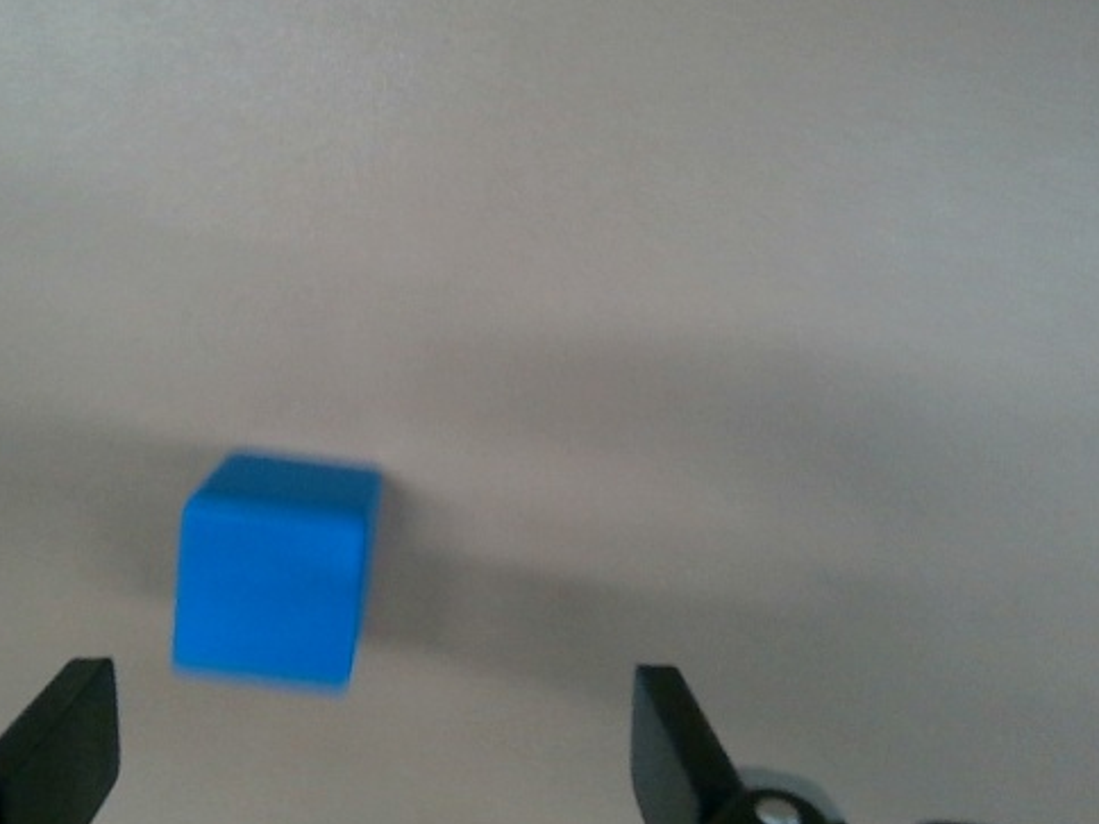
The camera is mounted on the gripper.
(1) Let's figure out how wide the blue block near x=278, y=534 is.
Solution: roughly 2.0 inches
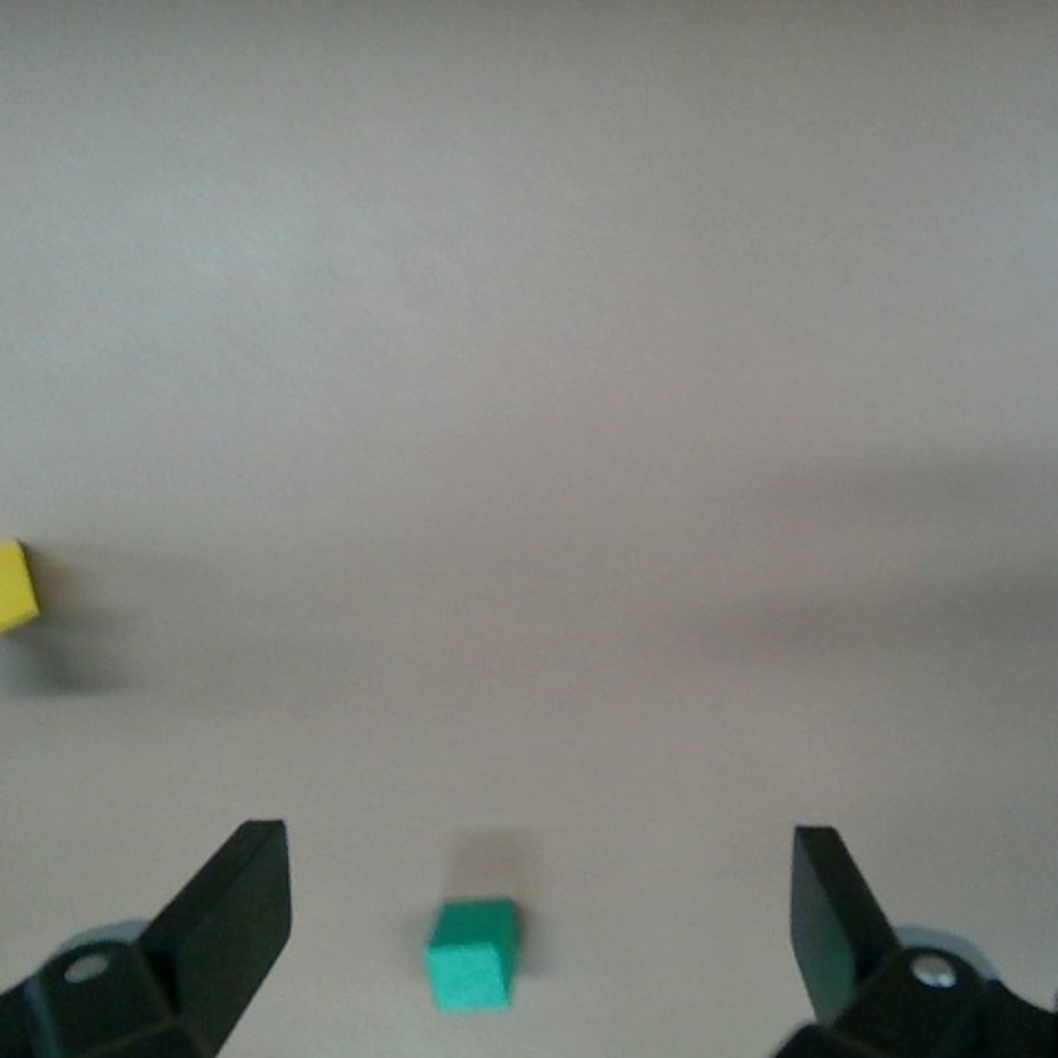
(2) Let's figure out how wide the green cube near x=471, y=954 is.
Solution: roughly 2.4 inches
